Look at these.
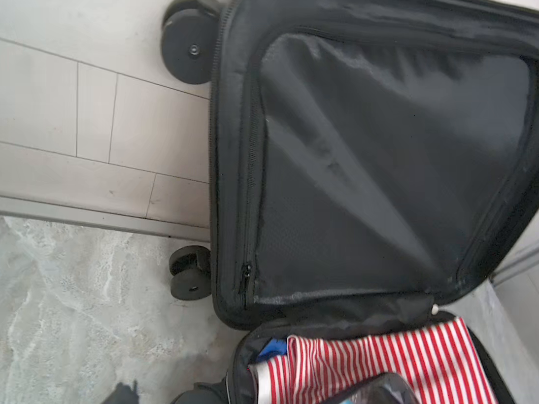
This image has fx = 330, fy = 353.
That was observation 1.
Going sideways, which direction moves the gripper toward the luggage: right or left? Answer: Right.
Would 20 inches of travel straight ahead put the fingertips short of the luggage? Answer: No.
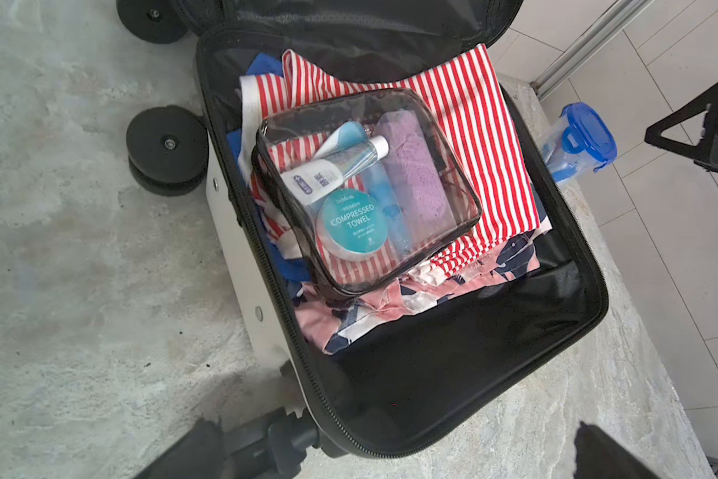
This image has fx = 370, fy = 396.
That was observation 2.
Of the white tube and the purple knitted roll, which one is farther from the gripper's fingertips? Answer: The purple knitted roll.
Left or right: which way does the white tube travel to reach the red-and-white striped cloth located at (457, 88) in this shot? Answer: Right.
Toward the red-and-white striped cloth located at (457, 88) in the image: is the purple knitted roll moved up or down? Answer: Up.
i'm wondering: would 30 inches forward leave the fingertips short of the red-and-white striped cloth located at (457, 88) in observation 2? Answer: No.
